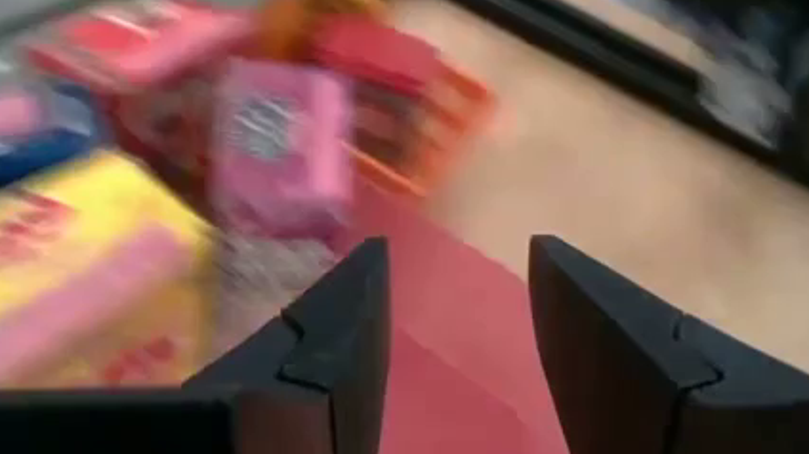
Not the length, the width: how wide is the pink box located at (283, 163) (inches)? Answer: 1.6
